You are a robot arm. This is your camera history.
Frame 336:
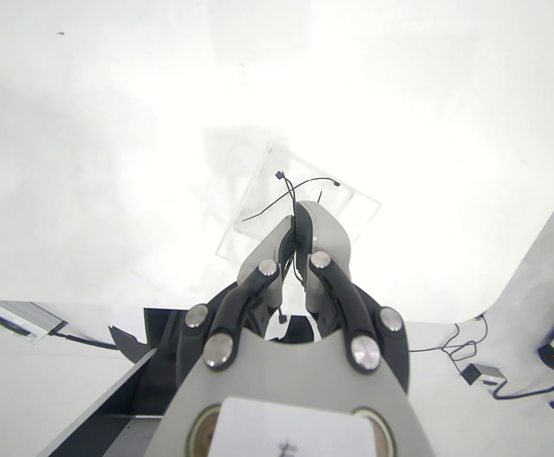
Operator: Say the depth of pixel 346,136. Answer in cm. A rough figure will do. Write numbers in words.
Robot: Sixteen centimetres.
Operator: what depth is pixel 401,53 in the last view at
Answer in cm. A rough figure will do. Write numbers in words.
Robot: Fourteen centimetres.
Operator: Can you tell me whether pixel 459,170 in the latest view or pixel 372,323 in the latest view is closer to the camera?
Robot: Pixel 372,323 in the latest view.
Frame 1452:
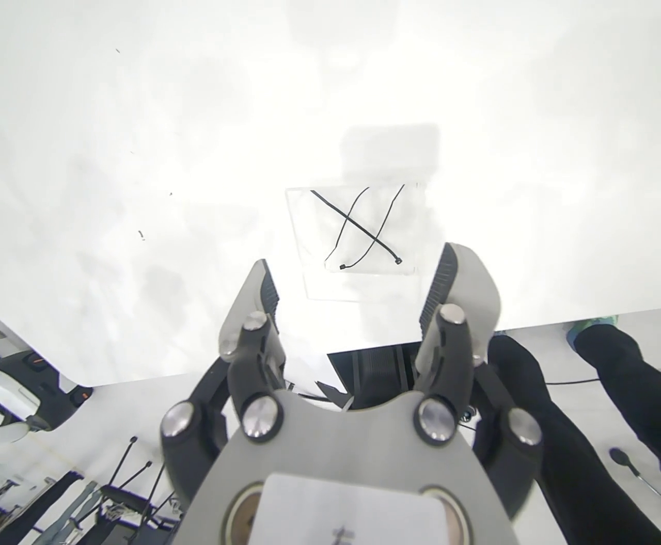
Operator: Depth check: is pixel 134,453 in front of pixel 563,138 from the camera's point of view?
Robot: No.
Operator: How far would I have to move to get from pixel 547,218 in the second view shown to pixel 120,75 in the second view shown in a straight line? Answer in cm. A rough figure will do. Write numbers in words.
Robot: Thirty-five centimetres.
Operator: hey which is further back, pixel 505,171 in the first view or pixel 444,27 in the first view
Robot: Pixel 505,171 in the first view.
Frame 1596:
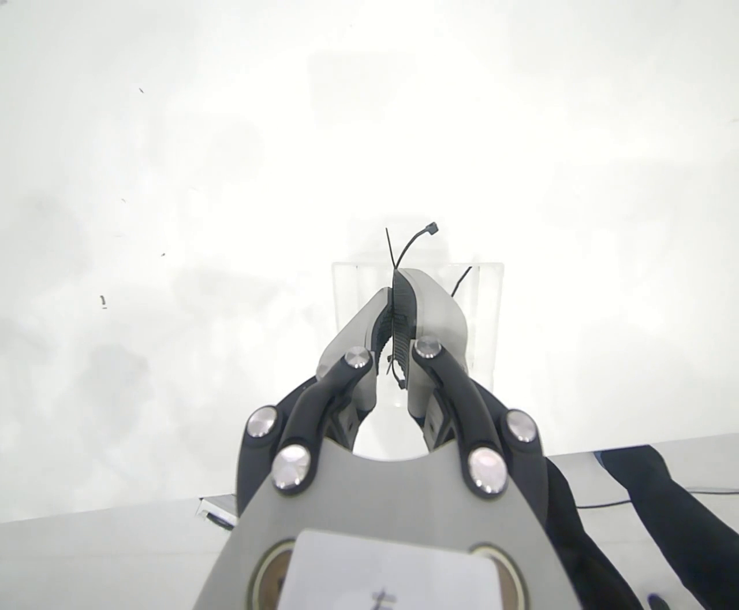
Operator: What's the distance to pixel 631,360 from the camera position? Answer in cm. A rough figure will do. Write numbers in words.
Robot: Eighteen centimetres.
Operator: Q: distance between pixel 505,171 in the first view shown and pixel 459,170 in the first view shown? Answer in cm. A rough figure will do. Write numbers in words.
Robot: Five centimetres.
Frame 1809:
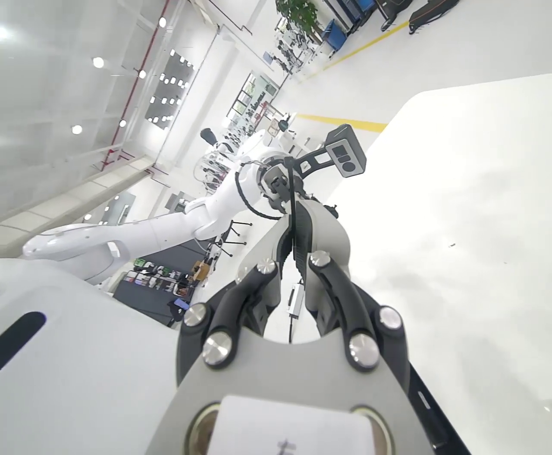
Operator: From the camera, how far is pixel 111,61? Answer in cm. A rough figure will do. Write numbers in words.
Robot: Four hundred ninety-four centimetres.
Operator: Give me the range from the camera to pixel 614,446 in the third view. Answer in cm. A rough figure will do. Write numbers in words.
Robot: Nineteen centimetres.
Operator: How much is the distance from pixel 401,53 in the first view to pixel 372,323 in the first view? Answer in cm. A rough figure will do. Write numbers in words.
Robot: Eighteen centimetres.
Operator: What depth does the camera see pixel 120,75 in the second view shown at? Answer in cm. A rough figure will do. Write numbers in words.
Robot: Nineteen centimetres.
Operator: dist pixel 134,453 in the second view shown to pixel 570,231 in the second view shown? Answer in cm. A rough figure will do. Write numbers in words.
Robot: Four hundred thirty-one centimetres.
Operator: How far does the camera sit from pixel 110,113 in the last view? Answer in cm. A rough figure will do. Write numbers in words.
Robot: Five hundred sixty-nine centimetres.
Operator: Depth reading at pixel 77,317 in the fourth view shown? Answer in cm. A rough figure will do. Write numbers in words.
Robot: Twenty-seven centimetres.
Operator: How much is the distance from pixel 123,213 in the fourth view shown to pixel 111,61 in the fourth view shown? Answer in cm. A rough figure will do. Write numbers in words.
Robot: Four hundred thirty-three centimetres.
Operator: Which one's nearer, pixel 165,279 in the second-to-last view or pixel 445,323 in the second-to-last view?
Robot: Pixel 445,323 in the second-to-last view.
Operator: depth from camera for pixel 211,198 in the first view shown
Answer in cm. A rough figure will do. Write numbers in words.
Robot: Seventeen centimetres.
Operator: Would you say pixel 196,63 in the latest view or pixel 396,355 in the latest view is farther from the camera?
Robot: Pixel 196,63 in the latest view.
